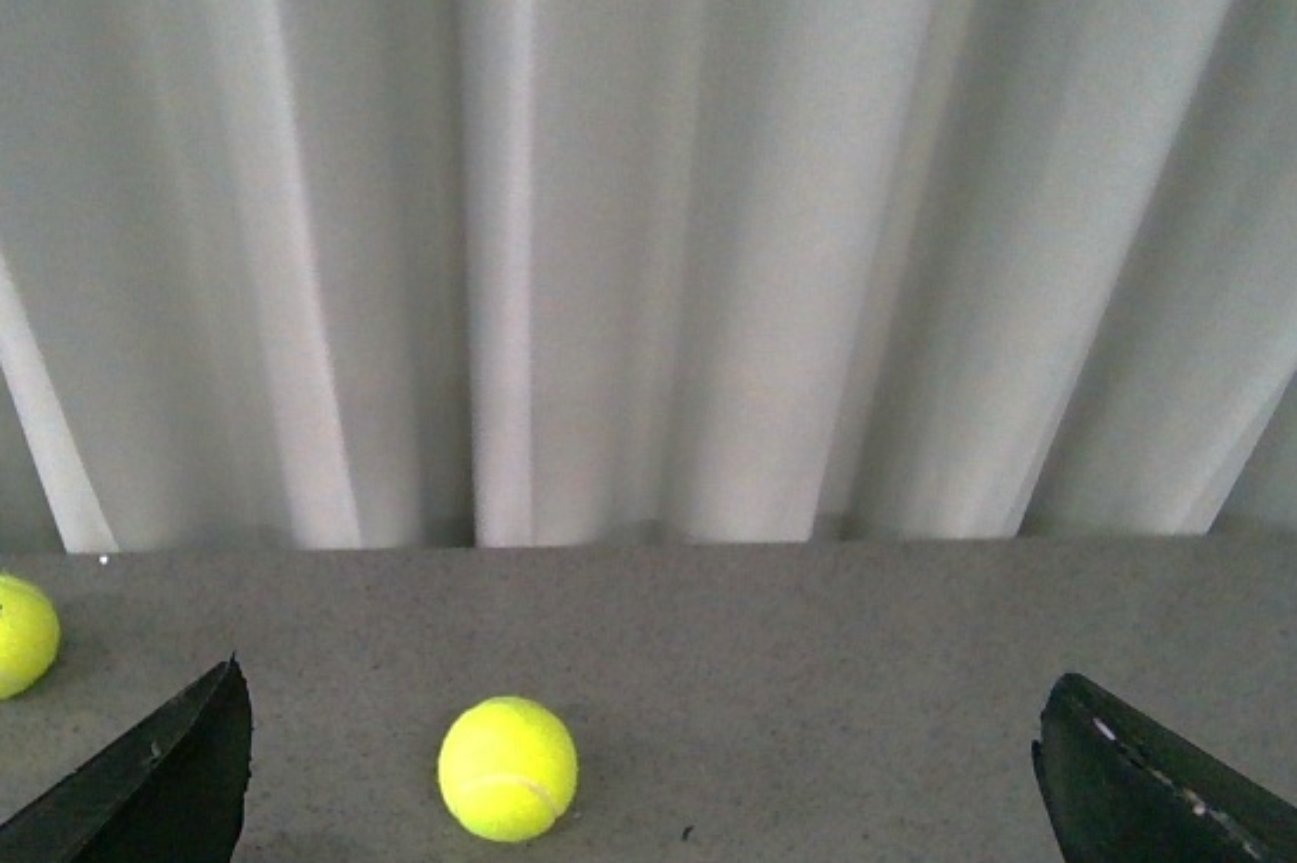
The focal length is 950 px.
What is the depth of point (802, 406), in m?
0.592
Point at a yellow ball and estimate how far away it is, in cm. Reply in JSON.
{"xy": [508, 766], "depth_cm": 42.4}
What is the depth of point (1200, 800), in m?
0.078
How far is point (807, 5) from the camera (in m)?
0.458
